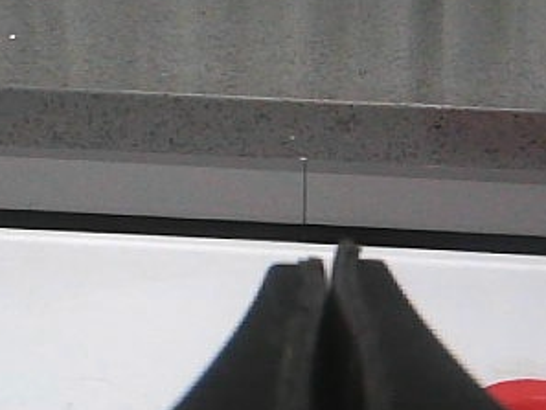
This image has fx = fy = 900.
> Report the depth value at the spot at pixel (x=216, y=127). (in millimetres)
555 millimetres
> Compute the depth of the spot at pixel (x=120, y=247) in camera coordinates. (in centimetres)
58.0 centimetres
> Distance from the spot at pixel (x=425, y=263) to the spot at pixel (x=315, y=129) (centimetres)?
10.8 centimetres
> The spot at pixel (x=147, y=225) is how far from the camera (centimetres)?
60.3 centimetres
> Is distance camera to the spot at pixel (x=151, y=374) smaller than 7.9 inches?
No
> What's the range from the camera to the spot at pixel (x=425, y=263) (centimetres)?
55.8 centimetres
